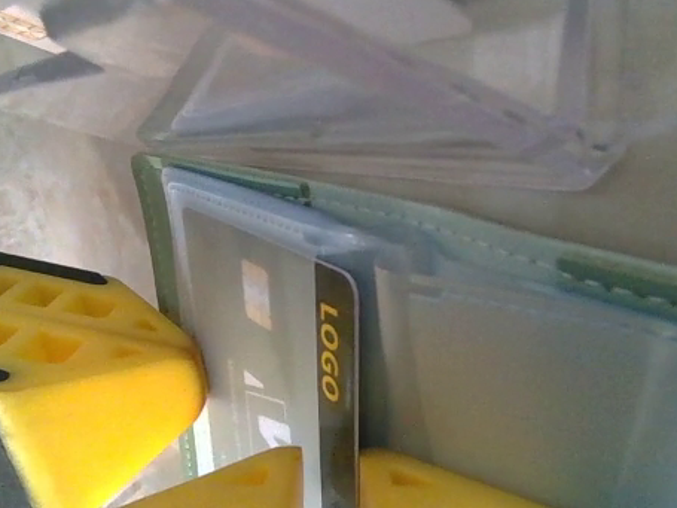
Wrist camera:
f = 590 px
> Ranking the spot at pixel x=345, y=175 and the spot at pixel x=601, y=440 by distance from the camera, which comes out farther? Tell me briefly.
The spot at pixel x=345, y=175 is further away.
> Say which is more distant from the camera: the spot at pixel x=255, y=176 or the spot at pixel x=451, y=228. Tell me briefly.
The spot at pixel x=255, y=176 lies farther out.
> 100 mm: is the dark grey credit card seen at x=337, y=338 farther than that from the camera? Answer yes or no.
No
